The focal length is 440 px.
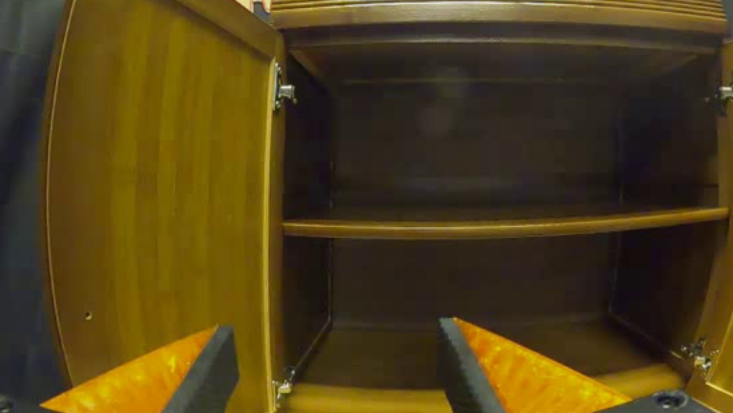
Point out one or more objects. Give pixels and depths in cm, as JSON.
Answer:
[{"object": "brown wooden shoe cabinet", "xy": [504, 10], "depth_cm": 38.2}]

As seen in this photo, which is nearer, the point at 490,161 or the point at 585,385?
the point at 585,385

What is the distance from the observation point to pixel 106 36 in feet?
0.577

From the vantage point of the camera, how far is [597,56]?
1.453ft

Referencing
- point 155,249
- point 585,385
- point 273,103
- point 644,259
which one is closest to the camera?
point 585,385

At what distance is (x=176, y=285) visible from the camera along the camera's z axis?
269mm

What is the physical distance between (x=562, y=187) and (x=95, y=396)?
31.01 inches

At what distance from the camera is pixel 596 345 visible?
62.8cm

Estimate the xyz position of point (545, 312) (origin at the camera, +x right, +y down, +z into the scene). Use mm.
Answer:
(355, 249, 781)

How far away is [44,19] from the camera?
68.0cm

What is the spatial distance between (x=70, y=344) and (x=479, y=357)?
187mm

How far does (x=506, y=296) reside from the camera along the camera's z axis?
2.551 ft

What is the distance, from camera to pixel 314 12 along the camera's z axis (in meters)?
0.406

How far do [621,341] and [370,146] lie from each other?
1.982 feet

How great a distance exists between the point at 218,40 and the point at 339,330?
67.1 centimetres

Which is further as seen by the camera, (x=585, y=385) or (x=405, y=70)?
(x=405, y=70)

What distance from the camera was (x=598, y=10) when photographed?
367mm

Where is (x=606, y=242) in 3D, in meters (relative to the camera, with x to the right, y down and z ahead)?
(0.466, 0.098, 0.739)
